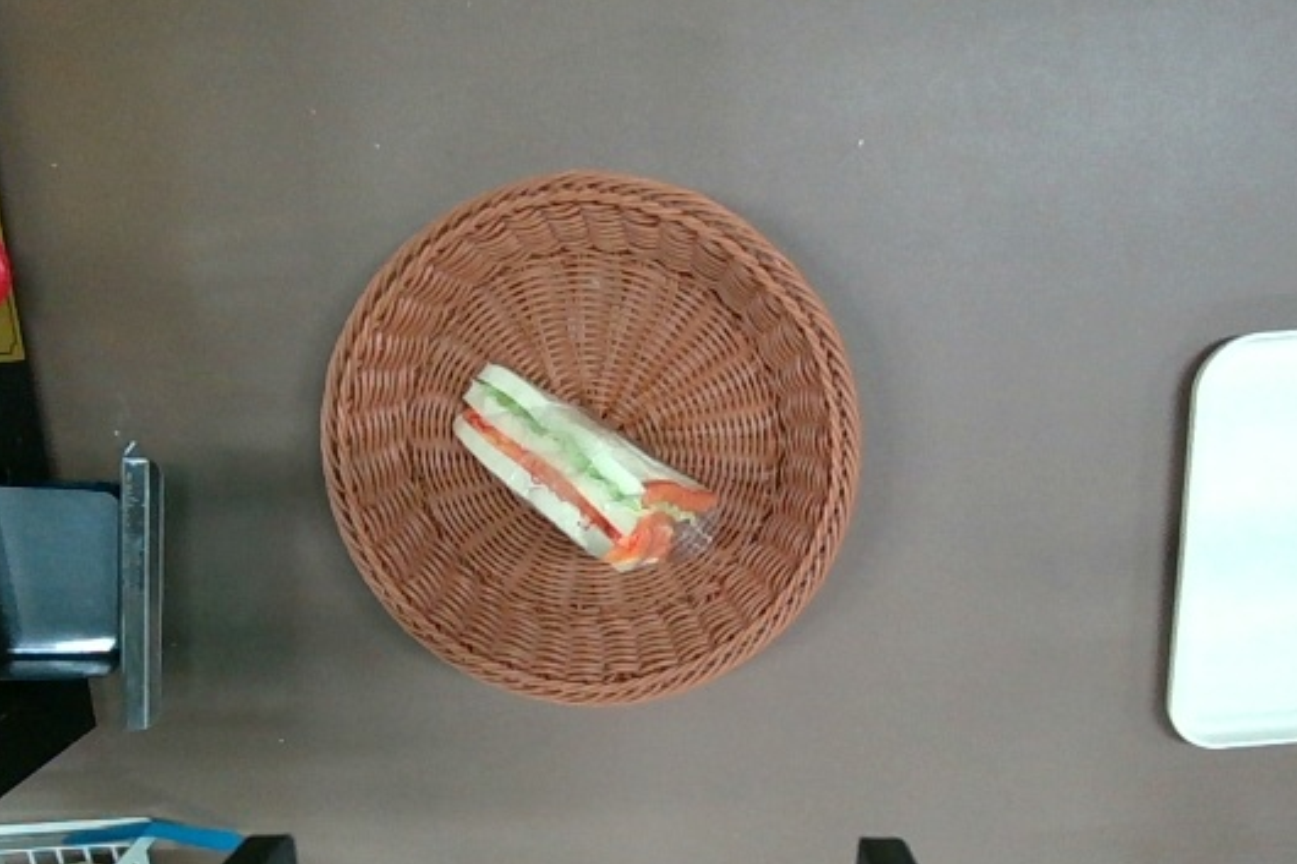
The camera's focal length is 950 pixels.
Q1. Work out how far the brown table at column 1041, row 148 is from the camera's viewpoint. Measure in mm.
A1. about 522 millimeters

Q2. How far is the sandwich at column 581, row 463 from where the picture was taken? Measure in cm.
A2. about 47.2 centimeters

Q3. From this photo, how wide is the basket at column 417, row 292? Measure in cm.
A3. about 29.1 centimeters

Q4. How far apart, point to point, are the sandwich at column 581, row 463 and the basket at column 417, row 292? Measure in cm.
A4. about 13.5 centimeters

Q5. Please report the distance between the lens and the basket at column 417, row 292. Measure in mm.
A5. about 506 millimeters

